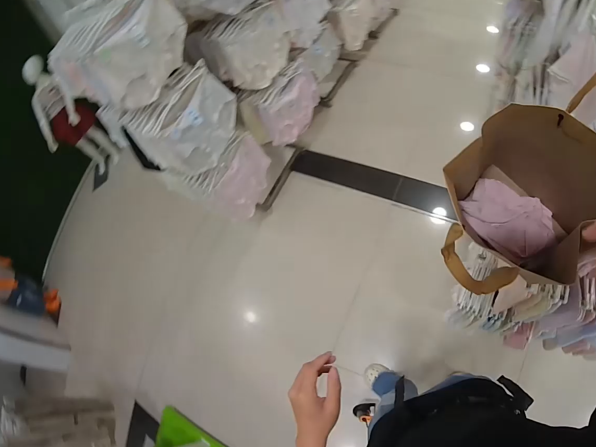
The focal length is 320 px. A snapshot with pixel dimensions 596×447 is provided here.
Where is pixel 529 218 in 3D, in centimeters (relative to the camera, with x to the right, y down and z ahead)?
(32.2, -0.4, 36.6)

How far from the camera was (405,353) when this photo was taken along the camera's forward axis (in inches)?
47.42

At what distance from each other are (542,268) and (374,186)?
1179 millimetres

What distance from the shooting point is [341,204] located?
4.874 feet

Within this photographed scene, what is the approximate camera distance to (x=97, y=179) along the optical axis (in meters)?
2.10

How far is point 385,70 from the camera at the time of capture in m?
1.75

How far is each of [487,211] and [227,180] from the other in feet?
3.31

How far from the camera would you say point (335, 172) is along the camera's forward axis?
1600 millimetres

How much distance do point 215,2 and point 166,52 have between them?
22.2cm

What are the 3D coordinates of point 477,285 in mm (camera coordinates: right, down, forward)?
(202, 75, 323)

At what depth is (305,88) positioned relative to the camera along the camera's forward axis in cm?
129.1

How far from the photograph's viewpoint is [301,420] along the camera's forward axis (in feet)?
1.12

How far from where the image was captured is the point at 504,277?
24.9 centimetres

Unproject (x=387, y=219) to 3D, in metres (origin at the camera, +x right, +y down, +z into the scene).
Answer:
(0.403, -0.016, 1.405)

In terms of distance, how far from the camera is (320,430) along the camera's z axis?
332mm
